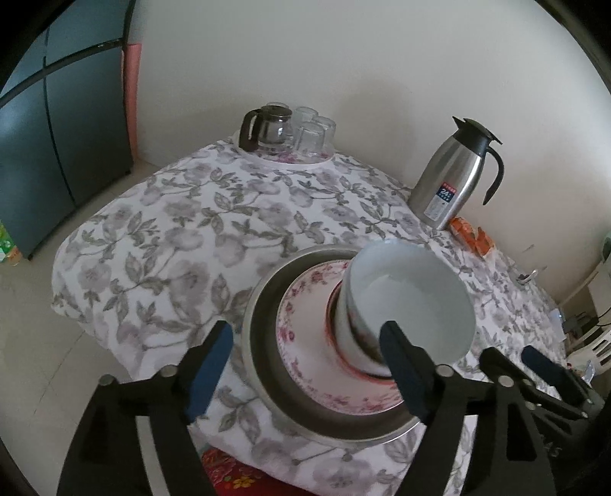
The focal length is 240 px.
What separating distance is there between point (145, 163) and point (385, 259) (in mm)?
1531

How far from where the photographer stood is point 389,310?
0.570 ft

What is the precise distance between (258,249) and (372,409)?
0.861 ft

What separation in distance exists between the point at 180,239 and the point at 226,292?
0.397 feet

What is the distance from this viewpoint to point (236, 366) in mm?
236

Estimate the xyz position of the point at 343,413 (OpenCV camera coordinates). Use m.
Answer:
(0.036, 0.138, 0.182)

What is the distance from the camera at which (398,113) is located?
50.8 centimetres

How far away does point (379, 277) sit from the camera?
193mm

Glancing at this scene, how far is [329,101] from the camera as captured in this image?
567 mm

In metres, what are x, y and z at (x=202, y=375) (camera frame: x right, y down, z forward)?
(-0.037, 0.042, 0.073)

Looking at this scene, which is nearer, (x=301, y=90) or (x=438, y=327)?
(x=438, y=327)

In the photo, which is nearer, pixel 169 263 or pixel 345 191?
pixel 169 263

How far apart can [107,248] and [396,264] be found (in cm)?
40.6

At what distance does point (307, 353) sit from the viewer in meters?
0.232

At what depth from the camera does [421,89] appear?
0.430 m

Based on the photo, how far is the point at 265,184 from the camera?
0.452 metres

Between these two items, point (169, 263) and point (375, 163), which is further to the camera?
point (375, 163)
